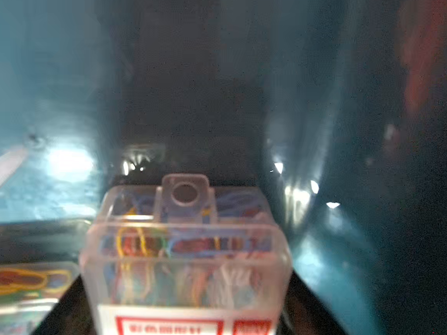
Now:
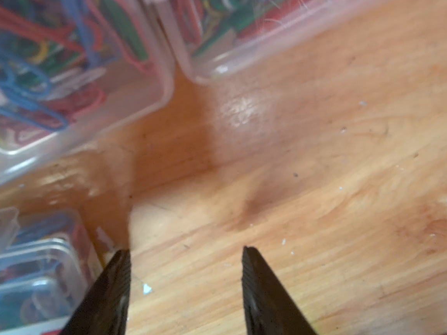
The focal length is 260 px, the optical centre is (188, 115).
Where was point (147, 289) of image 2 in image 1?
out of view
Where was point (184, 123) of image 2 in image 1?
out of view
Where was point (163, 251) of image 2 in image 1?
out of view
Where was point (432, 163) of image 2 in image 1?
out of view
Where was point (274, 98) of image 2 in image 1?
out of view
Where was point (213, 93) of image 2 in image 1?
out of view
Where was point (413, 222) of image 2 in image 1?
out of view
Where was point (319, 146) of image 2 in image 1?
out of view
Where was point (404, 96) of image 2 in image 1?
out of view
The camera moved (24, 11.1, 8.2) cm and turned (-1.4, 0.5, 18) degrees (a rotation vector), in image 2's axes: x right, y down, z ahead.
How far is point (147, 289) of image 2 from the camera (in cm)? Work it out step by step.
Same point in image 1: out of view, so can't triangulate
Depth ≈ 11.2 cm
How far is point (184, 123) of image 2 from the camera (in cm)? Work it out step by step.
Same point in image 1: out of view, so can't triangulate
Depth ≈ 8.2 cm
